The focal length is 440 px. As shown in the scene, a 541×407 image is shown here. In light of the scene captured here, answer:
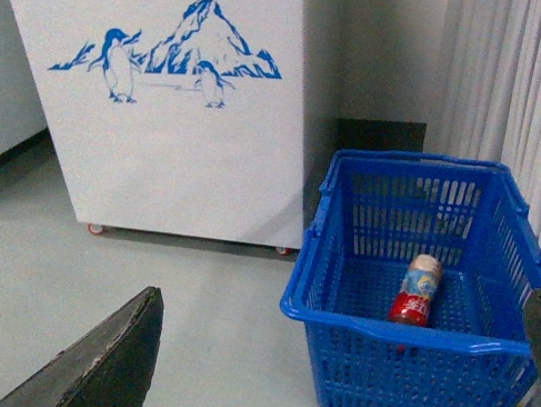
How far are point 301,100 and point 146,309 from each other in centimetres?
65.3

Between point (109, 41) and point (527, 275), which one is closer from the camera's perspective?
point (527, 275)

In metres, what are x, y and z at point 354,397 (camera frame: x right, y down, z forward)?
(0.114, 0.261, 0.584)

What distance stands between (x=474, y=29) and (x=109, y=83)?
702 millimetres

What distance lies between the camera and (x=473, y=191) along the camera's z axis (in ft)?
2.46

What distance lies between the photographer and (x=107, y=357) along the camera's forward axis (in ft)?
0.26

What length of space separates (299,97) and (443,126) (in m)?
0.50

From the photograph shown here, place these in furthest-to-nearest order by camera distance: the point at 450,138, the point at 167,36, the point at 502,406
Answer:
1. the point at 450,138
2. the point at 167,36
3. the point at 502,406

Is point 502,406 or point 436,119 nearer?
point 502,406

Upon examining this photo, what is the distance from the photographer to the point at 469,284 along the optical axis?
79.2cm

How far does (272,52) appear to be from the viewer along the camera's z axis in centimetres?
67.9

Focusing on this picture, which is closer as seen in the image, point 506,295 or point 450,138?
point 506,295

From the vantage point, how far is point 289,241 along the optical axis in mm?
881

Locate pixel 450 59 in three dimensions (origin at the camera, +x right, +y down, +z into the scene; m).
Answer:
(0.416, -0.333, 0.992)

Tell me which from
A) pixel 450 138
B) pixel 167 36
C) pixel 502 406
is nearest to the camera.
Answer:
pixel 502 406

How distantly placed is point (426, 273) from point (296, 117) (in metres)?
0.35

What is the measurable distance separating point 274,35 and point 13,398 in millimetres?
660

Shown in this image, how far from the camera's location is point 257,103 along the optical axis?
730mm

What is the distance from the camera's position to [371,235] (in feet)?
2.77

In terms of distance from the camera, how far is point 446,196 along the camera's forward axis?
30.18 inches

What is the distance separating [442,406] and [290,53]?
21.14 inches

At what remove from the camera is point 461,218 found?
2.575ft

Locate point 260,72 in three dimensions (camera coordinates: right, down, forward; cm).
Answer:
(-1.5, -20.6, 70.0)
